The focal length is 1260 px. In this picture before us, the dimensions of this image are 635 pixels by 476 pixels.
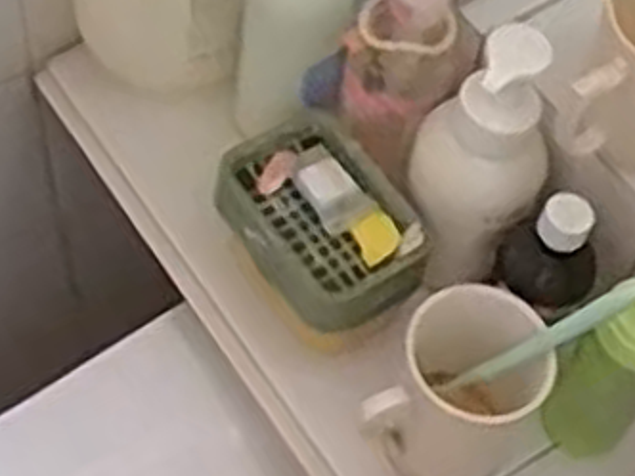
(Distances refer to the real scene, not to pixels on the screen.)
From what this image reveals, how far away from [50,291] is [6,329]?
0.050 meters

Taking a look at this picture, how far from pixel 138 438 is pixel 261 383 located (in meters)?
0.080

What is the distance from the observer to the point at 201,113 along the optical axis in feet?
2.801

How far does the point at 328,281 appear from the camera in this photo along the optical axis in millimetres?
704

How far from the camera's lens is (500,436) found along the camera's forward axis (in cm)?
70.4

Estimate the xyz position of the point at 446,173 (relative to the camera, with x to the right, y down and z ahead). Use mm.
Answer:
(76, -38, 737)

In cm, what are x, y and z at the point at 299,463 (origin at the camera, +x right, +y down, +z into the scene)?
(-1.1, 13.4, 76.2)

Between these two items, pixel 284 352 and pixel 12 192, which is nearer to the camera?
pixel 284 352

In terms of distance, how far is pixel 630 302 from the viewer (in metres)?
0.615

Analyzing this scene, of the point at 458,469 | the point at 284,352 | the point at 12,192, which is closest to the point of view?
the point at 458,469

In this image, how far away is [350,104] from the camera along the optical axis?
2.485 feet

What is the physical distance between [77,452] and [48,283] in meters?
0.322

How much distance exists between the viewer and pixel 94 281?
107.1 centimetres

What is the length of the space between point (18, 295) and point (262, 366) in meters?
0.344

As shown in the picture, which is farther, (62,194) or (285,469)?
(62,194)

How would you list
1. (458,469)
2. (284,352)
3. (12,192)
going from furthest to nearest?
(12,192), (284,352), (458,469)

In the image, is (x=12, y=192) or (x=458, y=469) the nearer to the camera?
(x=458, y=469)

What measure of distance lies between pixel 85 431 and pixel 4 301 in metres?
0.312

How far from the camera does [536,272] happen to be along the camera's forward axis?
0.694 metres

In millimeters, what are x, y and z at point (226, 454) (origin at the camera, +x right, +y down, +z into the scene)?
(-54, 128, 760)

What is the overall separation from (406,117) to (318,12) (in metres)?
0.082

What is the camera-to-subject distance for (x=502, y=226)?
28.09 inches

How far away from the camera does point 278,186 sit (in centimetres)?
73.3
